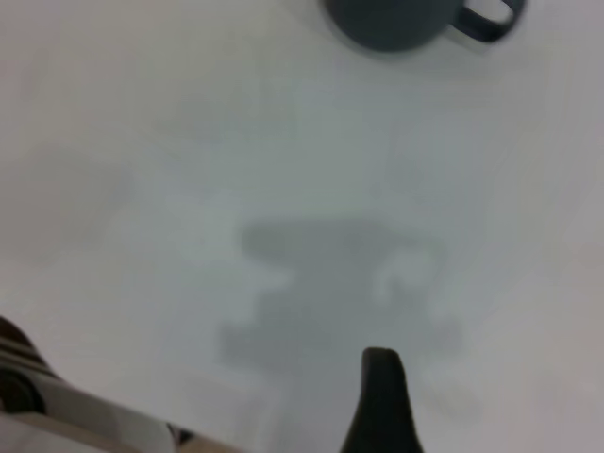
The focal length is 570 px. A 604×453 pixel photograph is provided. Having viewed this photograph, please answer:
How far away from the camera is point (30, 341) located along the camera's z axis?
0.36 meters

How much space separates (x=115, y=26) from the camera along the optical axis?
37.8 centimetres

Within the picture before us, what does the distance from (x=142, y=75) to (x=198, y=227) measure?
10.6cm

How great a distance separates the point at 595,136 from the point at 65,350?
0.39 metres

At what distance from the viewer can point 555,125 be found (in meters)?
0.42

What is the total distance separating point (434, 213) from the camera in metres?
0.40

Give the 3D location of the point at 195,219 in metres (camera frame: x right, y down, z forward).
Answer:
(-0.067, -0.008, 0.381)

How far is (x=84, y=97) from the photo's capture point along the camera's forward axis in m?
0.37

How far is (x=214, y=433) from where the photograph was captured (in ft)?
1.25

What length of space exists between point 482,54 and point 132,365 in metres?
0.32

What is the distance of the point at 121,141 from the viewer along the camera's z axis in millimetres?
376

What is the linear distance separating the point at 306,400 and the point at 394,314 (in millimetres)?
84

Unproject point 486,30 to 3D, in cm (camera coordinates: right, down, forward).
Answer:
(12.9, -13.7, 39.5)

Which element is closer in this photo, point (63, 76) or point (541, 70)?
point (63, 76)

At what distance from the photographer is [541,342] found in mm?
412

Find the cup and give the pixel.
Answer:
[392,23]
